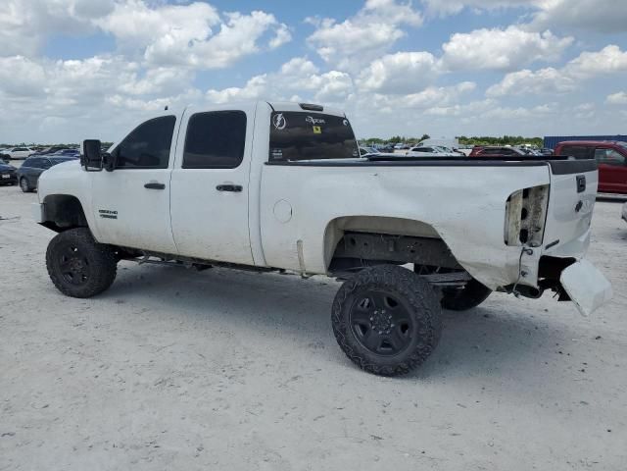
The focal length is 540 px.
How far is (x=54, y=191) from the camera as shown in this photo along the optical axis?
6031 millimetres

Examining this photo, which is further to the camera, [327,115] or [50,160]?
[50,160]

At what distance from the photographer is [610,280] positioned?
6.79 metres

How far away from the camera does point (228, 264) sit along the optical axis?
16.5ft

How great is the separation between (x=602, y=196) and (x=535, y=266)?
55.4ft

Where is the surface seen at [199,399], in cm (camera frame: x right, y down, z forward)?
(-77, 111, 366)

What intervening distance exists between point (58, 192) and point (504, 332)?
16.0 feet

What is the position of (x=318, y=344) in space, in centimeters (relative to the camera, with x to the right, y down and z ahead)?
(5, 95, 470)

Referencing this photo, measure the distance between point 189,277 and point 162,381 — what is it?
311 centimetres

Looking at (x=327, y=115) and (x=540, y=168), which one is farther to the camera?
(x=327, y=115)

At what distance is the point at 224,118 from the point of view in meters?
4.89

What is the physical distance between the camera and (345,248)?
459 centimetres

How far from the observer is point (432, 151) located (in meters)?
32.9

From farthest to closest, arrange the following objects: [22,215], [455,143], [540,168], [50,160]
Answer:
[455,143]
[50,160]
[22,215]
[540,168]

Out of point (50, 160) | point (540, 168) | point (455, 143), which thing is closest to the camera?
point (540, 168)

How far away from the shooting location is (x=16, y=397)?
3.68 m

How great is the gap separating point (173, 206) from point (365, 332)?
216cm

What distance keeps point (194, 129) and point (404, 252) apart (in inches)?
89.6

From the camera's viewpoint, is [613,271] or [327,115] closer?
[327,115]

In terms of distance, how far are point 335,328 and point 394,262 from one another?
797 millimetres

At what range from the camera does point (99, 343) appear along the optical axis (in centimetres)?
467

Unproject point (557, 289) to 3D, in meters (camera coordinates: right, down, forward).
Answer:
(1.90, 0.42, 4.22)

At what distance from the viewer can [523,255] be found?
357 centimetres
